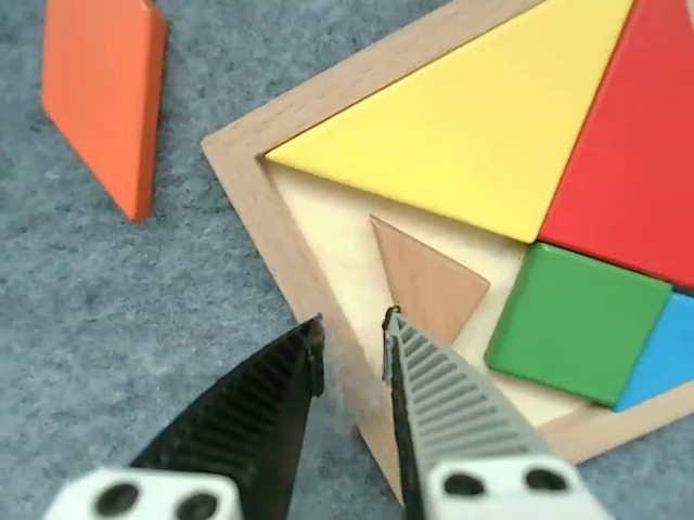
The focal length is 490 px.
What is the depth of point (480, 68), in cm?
11.2
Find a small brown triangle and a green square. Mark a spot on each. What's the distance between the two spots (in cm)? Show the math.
Small brown triangle: at (428, 282), depth ≈ 12.6 cm
Green square: at (574, 319), depth ≈ 12.4 cm
Gap across the image ≈ 3.7 cm
Depth gap = 12.6 - 12.4 = 0.2 cm
Total distance = √(gap across the image² + depth gap²) = √(3.7² + 0.2²) = 3.7 cm
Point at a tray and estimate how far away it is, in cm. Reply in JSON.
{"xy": [244, 184], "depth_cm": 11.9}
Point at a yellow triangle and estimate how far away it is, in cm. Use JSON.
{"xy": [477, 119], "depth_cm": 11.4}
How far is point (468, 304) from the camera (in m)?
0.126
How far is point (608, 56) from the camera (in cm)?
11.1
